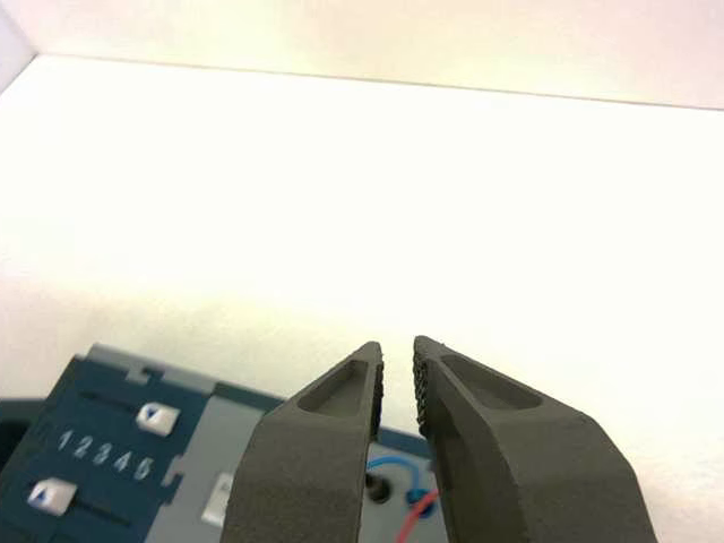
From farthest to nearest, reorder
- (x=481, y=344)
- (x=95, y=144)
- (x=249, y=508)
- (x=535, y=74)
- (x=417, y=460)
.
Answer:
(x=95, y=144) → (x=535, y=74) → (x=481, y=344) → (x=417, y=460) → (x=249, y=508)

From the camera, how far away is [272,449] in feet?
0.244

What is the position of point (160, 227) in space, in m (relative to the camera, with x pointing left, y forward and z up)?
(0.203, 0.484, 0.044)

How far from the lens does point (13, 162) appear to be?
1.923 ft

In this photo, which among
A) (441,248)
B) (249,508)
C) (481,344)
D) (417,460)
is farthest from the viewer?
(441,248)

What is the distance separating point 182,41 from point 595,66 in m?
0.460

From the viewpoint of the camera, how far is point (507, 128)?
464 mm

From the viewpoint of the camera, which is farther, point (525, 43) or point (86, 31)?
point (86, 31)

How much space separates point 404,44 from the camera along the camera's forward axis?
18.79 inches

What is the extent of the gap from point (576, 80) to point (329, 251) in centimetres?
28.1

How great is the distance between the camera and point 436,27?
17.70 inches

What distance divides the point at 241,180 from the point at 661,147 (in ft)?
1.297

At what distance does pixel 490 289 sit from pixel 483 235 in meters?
0.051

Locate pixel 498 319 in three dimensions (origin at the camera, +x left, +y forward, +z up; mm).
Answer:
(-105, 369, -37)

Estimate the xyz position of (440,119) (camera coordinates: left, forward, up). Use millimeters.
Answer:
(-80, 486, 154)

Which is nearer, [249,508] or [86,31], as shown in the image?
[249,508]

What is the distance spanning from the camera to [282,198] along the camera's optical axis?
1.552 ft

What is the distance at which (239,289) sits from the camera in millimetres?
429

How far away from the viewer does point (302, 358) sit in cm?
38.4

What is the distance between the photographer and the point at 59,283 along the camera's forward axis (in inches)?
18.60

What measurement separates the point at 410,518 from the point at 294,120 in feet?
1.384

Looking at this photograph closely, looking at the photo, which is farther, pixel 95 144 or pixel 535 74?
pixel 95 144
